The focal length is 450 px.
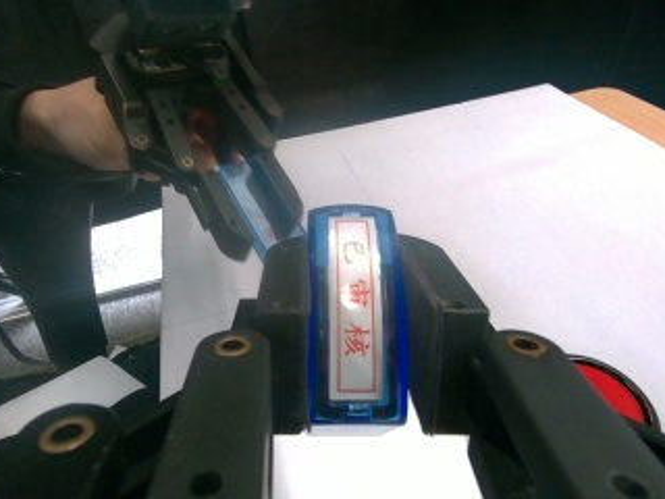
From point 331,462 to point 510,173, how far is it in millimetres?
324

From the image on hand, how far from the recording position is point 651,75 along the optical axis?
3.871 feet

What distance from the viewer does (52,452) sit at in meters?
0.053

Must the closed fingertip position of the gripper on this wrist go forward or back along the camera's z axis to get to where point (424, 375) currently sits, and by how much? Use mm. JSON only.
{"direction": "back", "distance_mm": 31}

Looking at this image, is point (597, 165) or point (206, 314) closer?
point (206, 314)

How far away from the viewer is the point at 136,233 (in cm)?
155.0

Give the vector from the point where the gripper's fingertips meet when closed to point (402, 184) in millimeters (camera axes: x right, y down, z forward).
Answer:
(65, -73, 335)

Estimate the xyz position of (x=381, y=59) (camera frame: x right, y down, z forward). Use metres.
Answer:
(0.127, -0.502, 1.197)

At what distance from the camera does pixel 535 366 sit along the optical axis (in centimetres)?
6.7

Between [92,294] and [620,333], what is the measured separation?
19.04 inches

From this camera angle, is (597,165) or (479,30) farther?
(479,30)

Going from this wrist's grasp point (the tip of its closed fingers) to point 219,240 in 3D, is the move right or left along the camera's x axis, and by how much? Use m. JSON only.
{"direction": "left", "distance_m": 0.054}

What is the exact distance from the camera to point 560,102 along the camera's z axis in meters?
0.542

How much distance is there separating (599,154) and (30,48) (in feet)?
3.566

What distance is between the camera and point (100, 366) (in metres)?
0.370

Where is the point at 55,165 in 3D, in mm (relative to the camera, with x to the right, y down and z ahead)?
(-176, -53, 276)

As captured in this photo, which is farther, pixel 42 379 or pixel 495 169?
pixel 495 169

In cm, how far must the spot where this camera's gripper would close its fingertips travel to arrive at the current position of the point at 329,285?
2.5

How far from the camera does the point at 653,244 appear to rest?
0.361m

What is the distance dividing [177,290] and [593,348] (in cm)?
30.3

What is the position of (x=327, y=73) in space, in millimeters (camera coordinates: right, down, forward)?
(-15, -463, 1189)

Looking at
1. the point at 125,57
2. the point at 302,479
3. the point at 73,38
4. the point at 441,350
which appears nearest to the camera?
the point at 441,350

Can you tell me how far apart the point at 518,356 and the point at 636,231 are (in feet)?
1.227

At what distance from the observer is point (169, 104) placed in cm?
20.9

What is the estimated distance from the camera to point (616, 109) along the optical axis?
55.6 cm

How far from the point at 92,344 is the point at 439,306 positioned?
53.2 cm

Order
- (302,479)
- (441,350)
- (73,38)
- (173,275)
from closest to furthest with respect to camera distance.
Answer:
(441,350)
(302,479)
(173,275)
(73,38)
